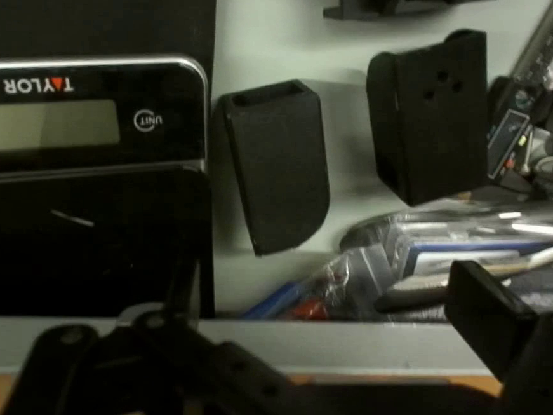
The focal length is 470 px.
If I'm looking through this camera, how far away is the black block located at (428, 119)? (in metres)
0.235

From the camera, how far is the point at (522, 310)? (in metres)
0.132

Depth of the kitchen scale located at (44, 119) from the viewer? (in metres)
0.205

What's the z-distance of the point at (408, 21) from the camera? (in metres)
0.255

Which lies at a shorter distance from the camera: the point at (189, 64) or the point at (536, 188)?
point at (189, 64)

farther from camera: the point at (540, 124) or the point at (352, 334)?
point at (540, 124)

Need depth of the point at (312, 25) from the camera. (in metres)
0.245

